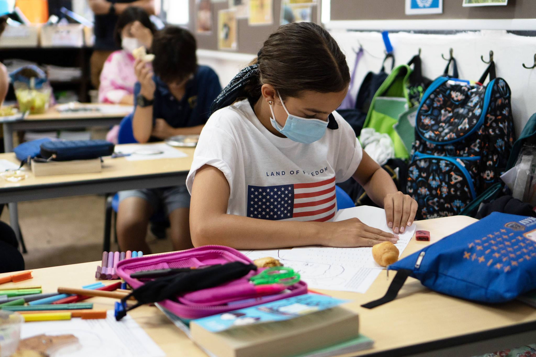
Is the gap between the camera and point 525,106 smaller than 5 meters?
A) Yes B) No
A
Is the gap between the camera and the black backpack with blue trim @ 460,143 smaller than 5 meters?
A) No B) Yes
B
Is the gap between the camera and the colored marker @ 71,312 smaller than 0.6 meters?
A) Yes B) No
B
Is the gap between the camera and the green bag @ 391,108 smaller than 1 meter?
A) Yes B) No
B
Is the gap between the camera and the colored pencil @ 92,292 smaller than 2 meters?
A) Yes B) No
A
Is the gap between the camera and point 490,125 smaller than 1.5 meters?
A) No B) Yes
A
